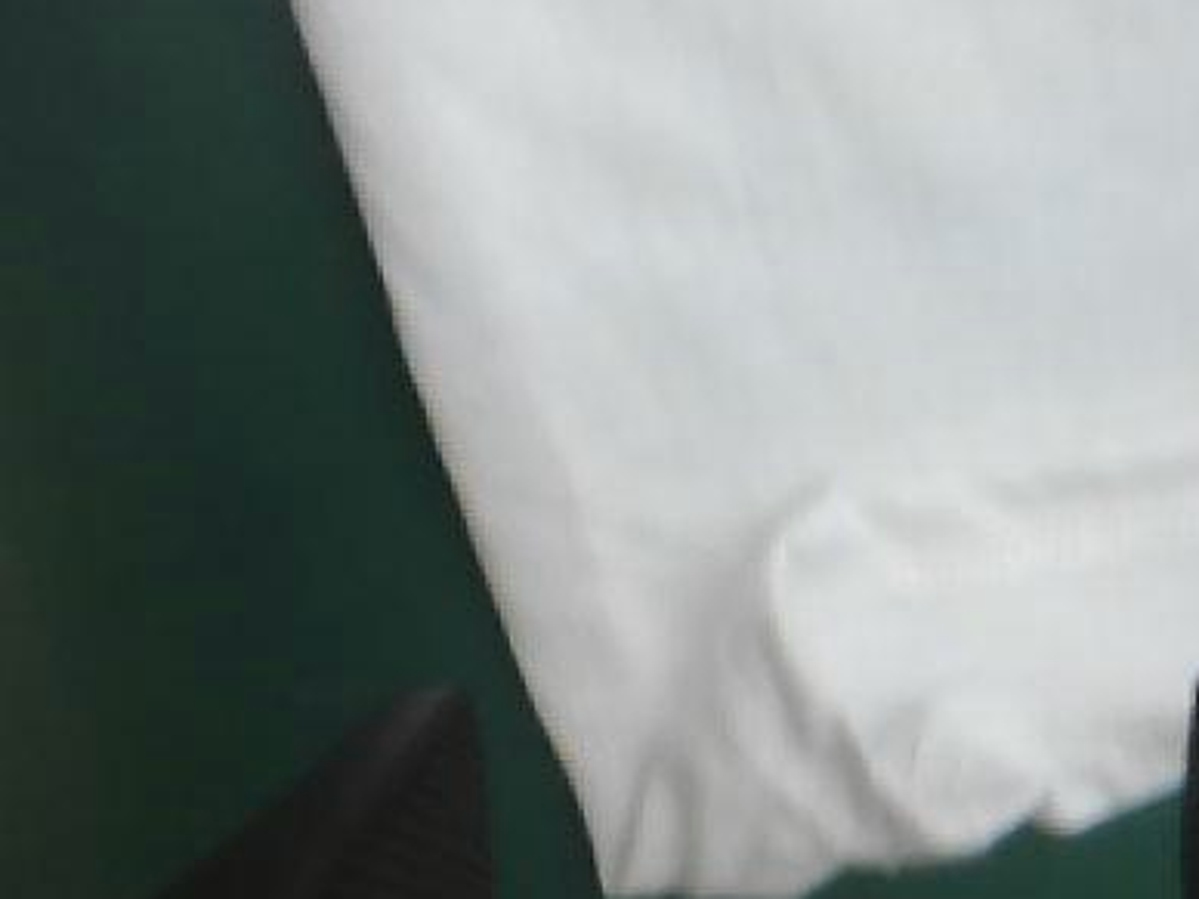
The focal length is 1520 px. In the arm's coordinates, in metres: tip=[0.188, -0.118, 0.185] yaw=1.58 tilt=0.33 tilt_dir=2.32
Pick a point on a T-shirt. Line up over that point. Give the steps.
T-shirt: at (1086, 186)
Where the gripper would land: (652, 508)
Offset right in the image ≈ 0.068 m
Offset up in the image ≈ 0.044 m
Image right, in the arm's axes = (cos(yaw), sin(yaw)) = (cos(1.58), sin(1.58)) = (-0.009, 1.000)
Image up, in the arm's axes = (-sin(yaw), cos(yaw)) = (-1.000, -0.009)
Move = offset right × image right + offset up × image up = 0.068 × (-0.009, 1.000) + 0.044 × (-1.000, -0.009) = (-0.045, 0.068) m
Target = tip + move = (0.188, -0.118) + (-0.045, 0.068) = (0.143, -0.050) m
Distance to move = √((-0.045)² + 0.068²) = 0.082 m
Lined up already (within 0.02 m)? 0.082 ≥ 0.02, so no
